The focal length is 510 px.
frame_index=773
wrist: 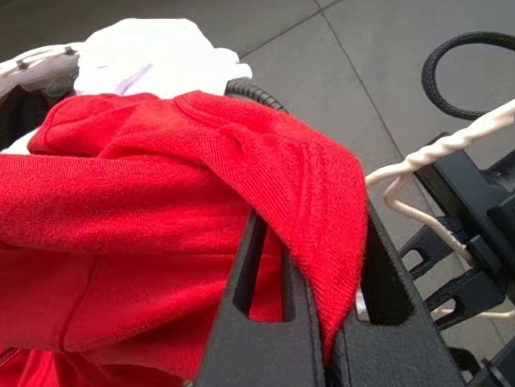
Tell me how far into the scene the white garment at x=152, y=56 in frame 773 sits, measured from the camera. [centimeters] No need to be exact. ~46 cm
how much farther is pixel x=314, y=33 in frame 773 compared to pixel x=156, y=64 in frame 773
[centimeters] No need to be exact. ~47 cm
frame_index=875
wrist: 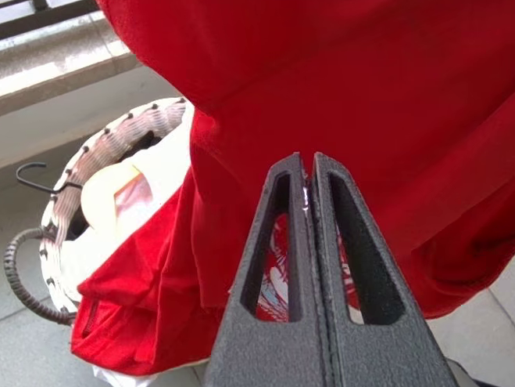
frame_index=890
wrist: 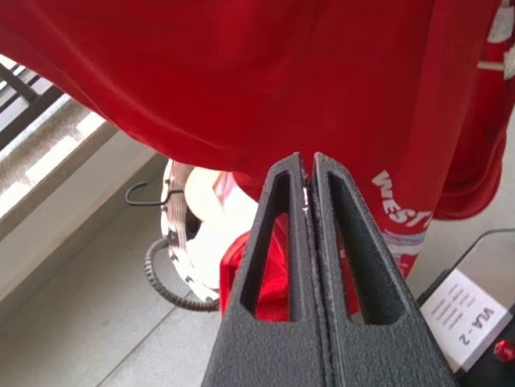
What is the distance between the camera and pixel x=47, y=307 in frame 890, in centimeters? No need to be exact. ~109 cm
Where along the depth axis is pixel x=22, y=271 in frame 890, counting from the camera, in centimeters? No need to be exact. ~104 cm
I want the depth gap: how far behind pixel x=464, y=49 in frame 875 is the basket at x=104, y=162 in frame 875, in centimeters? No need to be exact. ~54 cm
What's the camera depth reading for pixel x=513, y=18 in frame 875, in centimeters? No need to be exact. ~20 cm
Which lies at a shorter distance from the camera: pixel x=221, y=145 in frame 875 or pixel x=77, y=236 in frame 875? Pixel x=221, y=145 in frame 875
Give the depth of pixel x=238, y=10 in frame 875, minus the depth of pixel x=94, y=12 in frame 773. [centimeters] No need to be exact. -58 cm
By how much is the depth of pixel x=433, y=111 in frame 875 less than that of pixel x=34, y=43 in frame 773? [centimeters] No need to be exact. 54 cm
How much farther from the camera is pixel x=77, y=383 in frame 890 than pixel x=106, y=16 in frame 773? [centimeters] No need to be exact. 23 cm
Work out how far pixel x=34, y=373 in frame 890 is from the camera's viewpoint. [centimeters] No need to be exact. ~106 cm
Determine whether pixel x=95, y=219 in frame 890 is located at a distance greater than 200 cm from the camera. No
